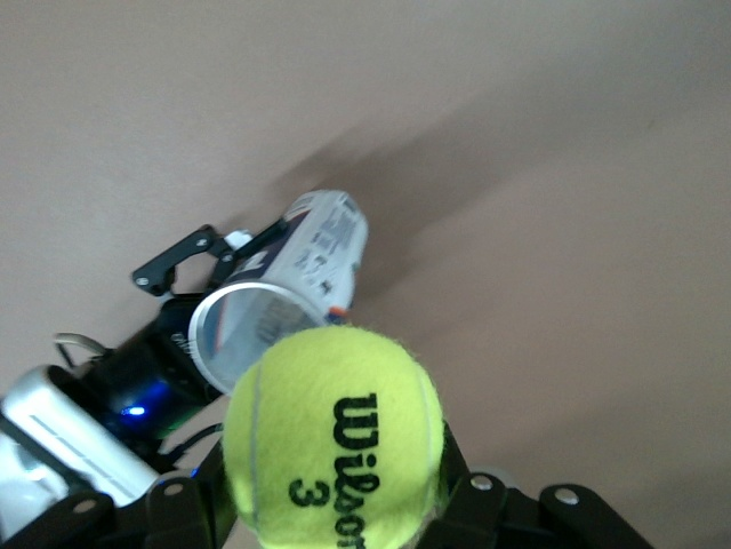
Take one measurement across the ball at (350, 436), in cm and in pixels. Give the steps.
Actual size ≈ 6.3 cm
Endpoints: (223, 436), (443, 436)
Size in pixels = 443 − 223 = 220 px
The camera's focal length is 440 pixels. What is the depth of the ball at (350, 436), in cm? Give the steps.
Distance from the camera = focal length × actual size / size in pixels = 440 × 6.3 / 220 = 12.6 cm
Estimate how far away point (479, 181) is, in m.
0.391
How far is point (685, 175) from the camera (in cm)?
37.7
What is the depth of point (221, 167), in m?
0.395
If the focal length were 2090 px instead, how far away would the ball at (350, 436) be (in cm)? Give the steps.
Distance from the camera = focal length × actual size / size in pixels = 2090 × 6.3 / 220 = 59.9 cm
